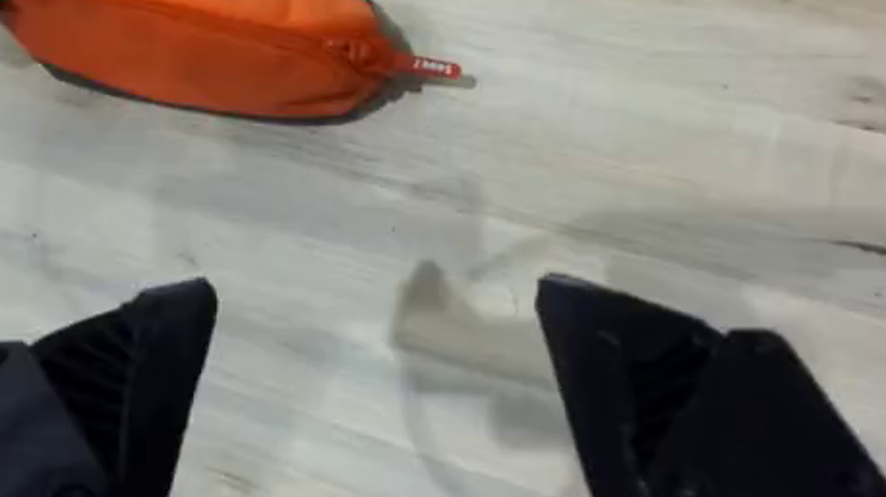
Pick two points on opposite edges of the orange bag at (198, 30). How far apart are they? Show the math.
Actual size: about 24.6 cm
Opposite edges: (8, 1), (460, 70)
Size in the image = sqrt((460 - 8)^2 + (70 - 1)^2) = 457 px
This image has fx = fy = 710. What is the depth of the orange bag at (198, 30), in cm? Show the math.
Distance from the camera = focal length * actual size / size in the image = 710 * 24.6 / 457 = 38.2 cm
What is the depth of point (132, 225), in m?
0.454
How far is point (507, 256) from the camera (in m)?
0.404
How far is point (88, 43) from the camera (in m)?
0.387
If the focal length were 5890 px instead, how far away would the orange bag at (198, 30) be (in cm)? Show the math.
Distance from the camera = focal length * actual size / size in the image = 5890 * 24.6 / 457 = 317.1 cm
